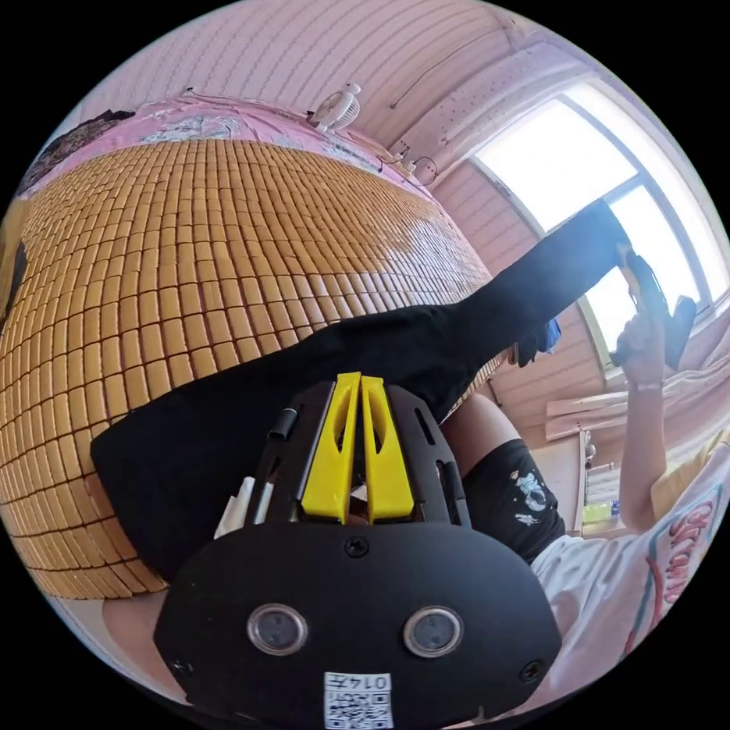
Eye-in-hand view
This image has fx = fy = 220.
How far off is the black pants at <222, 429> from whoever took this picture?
15.6 centimetres.
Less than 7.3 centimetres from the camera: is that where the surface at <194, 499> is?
nope
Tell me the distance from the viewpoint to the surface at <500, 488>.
I'd estimate 27.1 centimetres.
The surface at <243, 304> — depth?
It's 21.7 centimetres away.
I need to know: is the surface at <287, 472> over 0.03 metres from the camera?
yep
